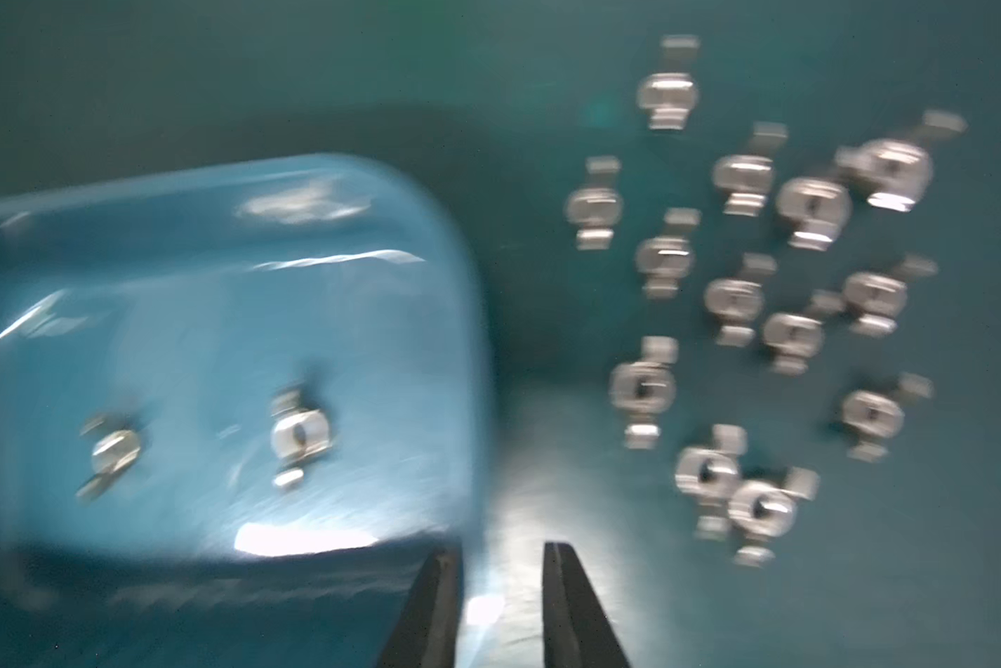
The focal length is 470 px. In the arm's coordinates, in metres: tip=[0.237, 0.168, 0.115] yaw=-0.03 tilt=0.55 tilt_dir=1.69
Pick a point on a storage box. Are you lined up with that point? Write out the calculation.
Storage box: at (460, 338)
Where the gripper would land: (502, 470)
Gap right in the picture ≈ -0.019 m
Gap up in the picture ≈ 0.051 m
Picture right, in the arm's axes = (cos(yaw), sin(yaw)) = (cos(-0.03), sin(-0.03)) = (1.000, -0.030)
Picture up, in the arm's axes = (-sin(yaw), cos(yaw)) = (0.030, 1.000)
Move = gap right · picture right + gap up · picture up = -0.019 · (1.000, -0.030) + 0.051 · (0.030, 1.000) = (-0.017, 0.052) m
New position = tip + move = (0.237, 0.168) + (-0.017, 0.052) = (0.220, 0.220) m
Length of the move = √((-0.017)² + 0.052²) = 0.055 m
Lined up (within 0.02 m)? 0.055 ≥ 0.02, so no
